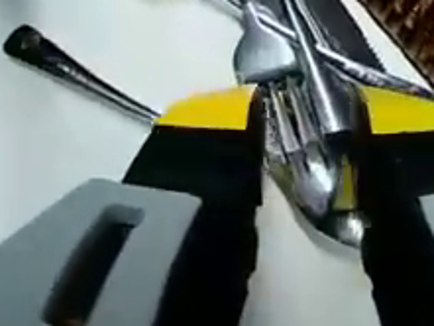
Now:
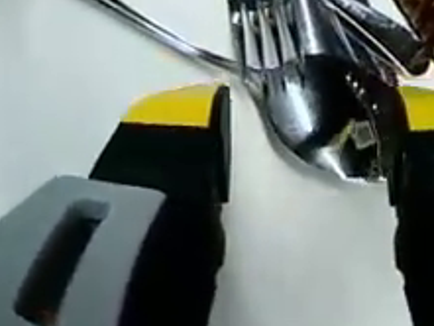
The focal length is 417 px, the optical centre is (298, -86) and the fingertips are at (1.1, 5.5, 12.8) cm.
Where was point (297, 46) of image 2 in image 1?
[316, 125]
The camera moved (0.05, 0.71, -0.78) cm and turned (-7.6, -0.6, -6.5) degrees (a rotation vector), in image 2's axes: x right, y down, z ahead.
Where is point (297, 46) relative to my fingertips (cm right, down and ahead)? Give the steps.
In image 1: (316, 125)
Lens distortion: too large to triangulate
Depth by eye ≈ 15.5 cm
Right of the camera ≈ -0.1 cm
Down from the camera ≈ 5.1 cm
From the fingertips = (right, down, depth) − fingertips = (-0.1, 5.1, 15.5) − (1.1, 5.5, 12.8) = (-1.2, -0.4, 2.7) cm
Would the fingertips close on that exact spot? no
